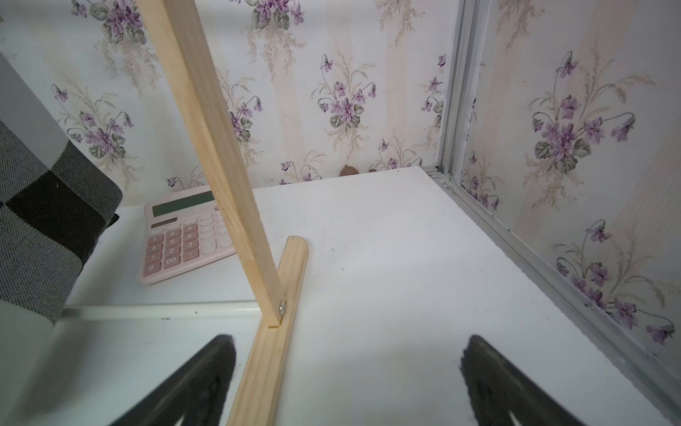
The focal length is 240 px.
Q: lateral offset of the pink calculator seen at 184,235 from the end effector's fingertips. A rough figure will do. Maybe 0.22 m left.
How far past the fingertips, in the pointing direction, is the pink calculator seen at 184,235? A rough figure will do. 0.22 m forward.
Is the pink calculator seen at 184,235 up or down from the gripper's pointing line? Move the gripper down.
